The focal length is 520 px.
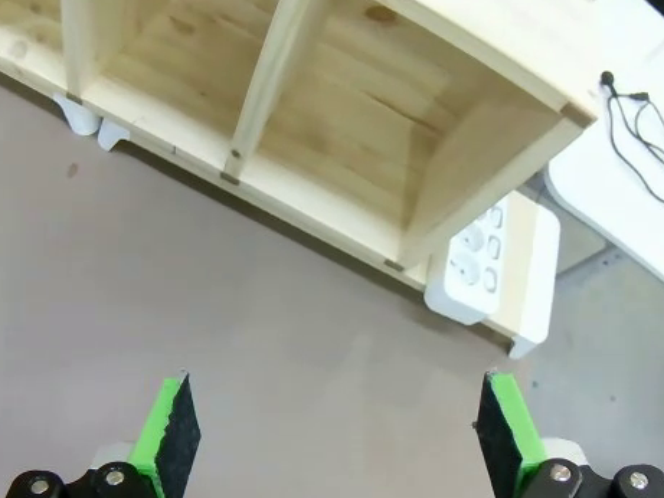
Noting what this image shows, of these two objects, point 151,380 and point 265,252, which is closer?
point 151,380

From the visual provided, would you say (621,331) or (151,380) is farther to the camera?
(621,331)

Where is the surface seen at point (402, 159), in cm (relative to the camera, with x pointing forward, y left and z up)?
(58.5, -8.0, 10.2)

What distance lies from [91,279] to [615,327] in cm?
208.4

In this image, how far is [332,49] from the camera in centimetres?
54.9

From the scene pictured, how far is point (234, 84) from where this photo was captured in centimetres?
54.6

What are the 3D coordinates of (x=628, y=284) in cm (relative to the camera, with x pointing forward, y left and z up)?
(209.5, -133.7, -16.1)

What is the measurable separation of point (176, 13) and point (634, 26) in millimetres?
1314

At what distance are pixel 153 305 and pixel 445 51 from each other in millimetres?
395

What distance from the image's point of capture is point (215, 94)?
53.3 cm

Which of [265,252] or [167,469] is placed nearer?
[167,469]

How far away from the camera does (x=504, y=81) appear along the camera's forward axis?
464mm

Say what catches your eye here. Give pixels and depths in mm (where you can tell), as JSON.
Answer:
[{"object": "brown tabletop", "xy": [79, 291], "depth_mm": 472}, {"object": "wooden shelf", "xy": [342, 105], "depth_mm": 584}, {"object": "thin black cable", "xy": [651, 140]}]

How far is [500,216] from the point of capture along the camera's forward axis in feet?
1.90

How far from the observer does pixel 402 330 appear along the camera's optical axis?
578 millimetres

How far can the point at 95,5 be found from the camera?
15.76 inches

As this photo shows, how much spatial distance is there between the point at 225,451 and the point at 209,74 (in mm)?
392

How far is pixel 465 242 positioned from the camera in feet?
1.78
